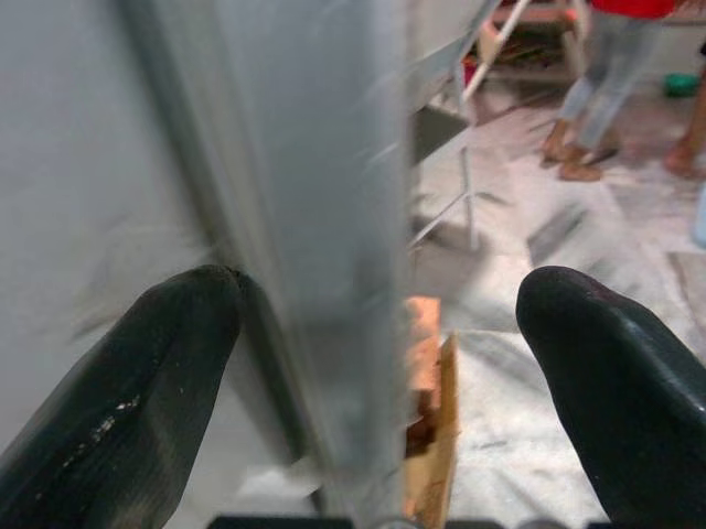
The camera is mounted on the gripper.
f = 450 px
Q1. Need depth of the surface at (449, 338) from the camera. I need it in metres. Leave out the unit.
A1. 0.950

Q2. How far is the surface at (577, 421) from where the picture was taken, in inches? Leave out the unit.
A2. 3.2

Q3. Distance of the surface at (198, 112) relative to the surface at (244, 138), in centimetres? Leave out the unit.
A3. 0.9

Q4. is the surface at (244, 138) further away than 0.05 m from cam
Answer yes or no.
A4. yes

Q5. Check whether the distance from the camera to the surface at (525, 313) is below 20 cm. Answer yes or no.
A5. yes

